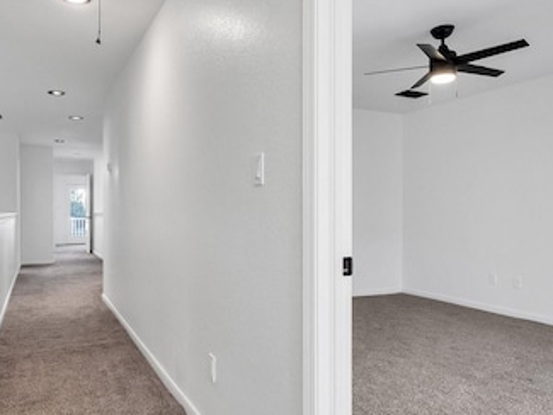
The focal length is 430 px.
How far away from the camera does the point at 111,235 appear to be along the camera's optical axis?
4161 millimetres

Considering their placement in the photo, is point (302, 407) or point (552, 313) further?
point (552, 313)

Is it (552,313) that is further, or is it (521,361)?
(552,313)

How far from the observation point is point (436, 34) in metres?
3.38

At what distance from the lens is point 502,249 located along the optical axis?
497 centimetres

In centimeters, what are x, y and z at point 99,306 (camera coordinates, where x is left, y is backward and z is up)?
(194, -431, -108)

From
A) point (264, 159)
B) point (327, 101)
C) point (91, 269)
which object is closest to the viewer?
point (327, 101)

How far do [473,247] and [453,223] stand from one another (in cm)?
37

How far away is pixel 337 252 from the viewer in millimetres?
1252

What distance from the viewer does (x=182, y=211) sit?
2.21 m

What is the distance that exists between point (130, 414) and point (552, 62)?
4.43 meters

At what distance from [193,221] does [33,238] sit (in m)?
6.95

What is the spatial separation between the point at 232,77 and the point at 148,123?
4.40ft

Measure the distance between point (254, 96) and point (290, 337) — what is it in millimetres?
843

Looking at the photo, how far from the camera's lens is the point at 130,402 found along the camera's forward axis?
7.12 ft

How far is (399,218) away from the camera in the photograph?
6039mm

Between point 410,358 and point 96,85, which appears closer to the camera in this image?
point 410,358

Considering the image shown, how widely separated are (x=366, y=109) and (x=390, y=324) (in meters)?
2.78

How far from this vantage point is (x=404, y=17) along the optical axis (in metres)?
3.13

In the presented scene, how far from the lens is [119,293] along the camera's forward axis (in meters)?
3.77

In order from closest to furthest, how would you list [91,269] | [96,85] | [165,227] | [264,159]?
[264,159], [165,227], [96,85], [91,269]

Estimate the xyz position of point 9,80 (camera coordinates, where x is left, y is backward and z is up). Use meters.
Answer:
(2.64, -3.79, 1.25)

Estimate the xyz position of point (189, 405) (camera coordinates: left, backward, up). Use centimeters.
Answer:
(45, -206, -99)
